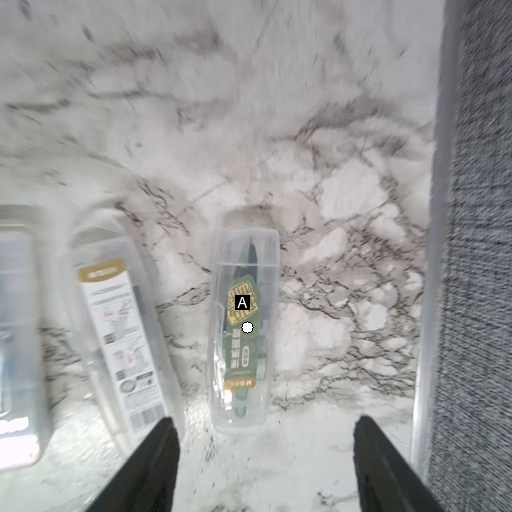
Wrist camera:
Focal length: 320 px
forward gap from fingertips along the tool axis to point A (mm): 114
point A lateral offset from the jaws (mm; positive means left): 16
